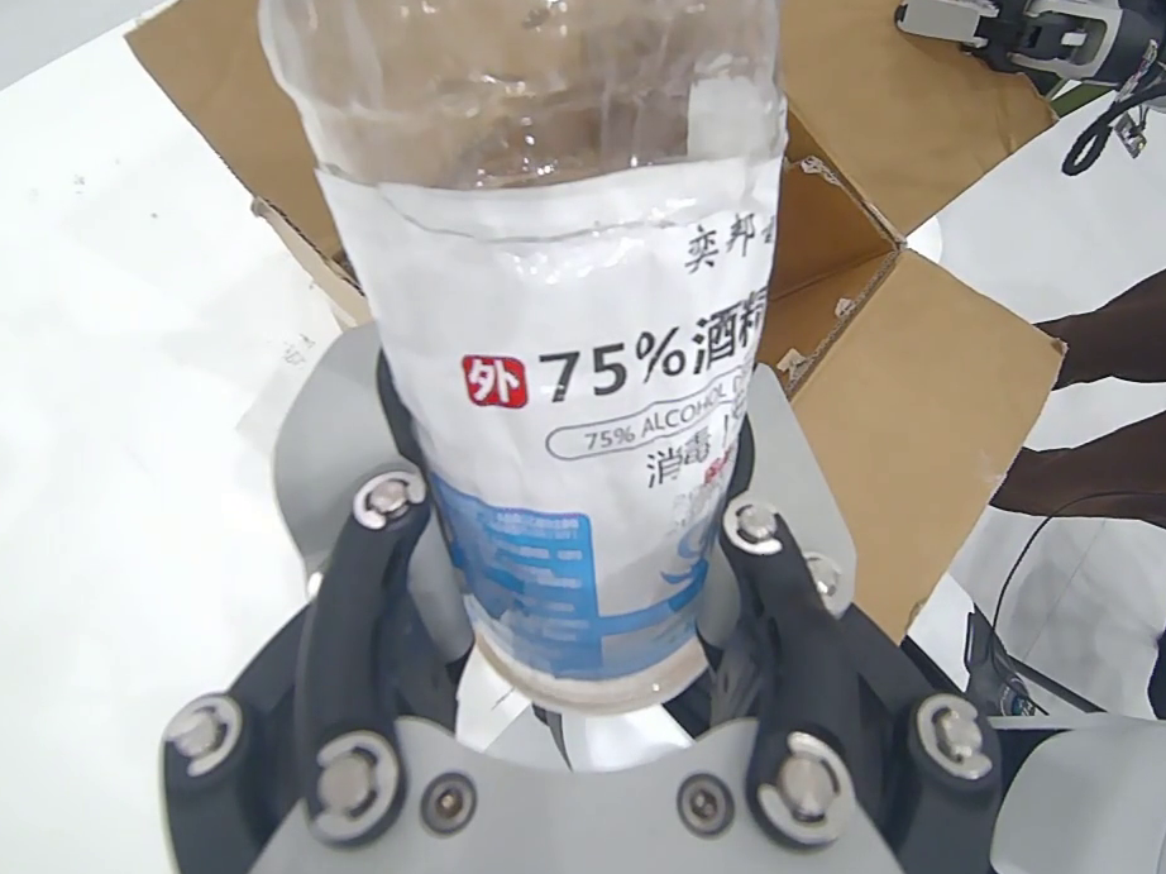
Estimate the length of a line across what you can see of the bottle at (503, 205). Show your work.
Physical size ≈ 5.5 cm
Edges: (327, 202), (775, 211)
Size in the image = √((775 - 327)² + (211 - 202)²) = 448 px
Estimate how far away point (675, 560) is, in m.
0.10
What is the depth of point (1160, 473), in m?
0.80
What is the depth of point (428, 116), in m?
0.06
